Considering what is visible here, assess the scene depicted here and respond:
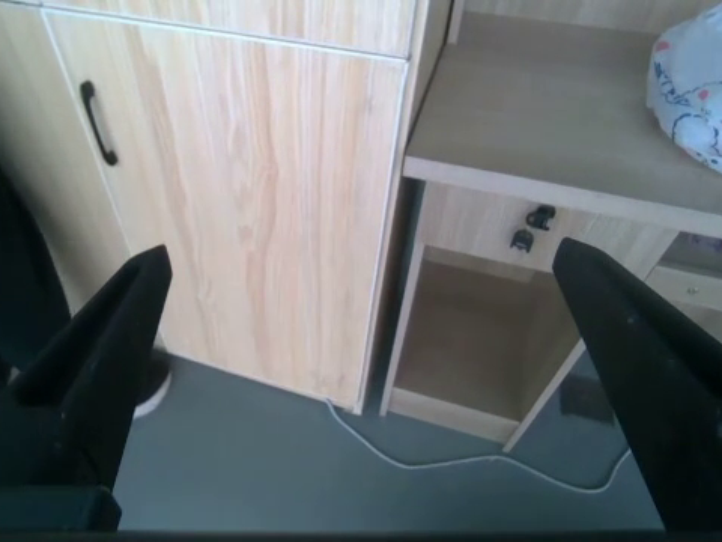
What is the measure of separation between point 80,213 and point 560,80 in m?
0.787

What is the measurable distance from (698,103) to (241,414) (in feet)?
3.168

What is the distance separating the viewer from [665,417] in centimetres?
9.1

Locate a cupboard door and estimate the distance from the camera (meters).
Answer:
[268,196], 0.685 meters

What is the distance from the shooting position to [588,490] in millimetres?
1060

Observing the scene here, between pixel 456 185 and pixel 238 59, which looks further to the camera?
pixel 456 185

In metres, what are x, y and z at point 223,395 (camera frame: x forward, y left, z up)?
(1.112, 0.321, -0.292)

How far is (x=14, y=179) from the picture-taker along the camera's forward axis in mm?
791

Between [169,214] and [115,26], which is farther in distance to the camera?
[169,214]

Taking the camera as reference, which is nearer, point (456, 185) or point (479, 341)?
point (456, 185)

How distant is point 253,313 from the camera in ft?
2.923

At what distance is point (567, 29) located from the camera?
841 mm

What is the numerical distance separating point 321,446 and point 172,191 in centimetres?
64.0

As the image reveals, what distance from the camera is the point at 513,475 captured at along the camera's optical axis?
3.504ft

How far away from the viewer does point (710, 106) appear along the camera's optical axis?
1.914 ft

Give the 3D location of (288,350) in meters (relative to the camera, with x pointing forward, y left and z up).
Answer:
(0.950, 0.144, -0.158)

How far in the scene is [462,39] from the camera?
796 mm

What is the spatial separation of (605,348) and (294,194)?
1.940 feet
